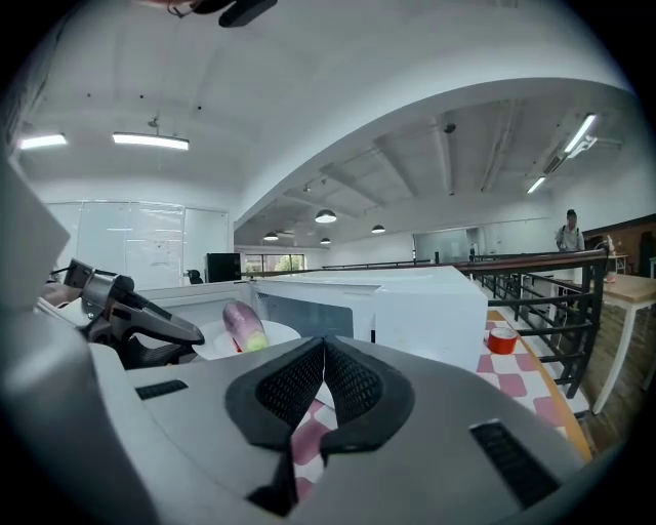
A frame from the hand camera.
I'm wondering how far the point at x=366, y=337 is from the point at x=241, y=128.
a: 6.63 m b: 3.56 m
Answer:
b
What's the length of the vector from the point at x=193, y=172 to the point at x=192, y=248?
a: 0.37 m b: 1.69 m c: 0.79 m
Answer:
b
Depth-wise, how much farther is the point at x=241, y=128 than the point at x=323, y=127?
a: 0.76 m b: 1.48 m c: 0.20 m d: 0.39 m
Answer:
a
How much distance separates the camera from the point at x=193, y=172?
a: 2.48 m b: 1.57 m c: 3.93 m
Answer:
a
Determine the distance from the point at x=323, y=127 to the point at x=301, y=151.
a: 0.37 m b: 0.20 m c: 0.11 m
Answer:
a
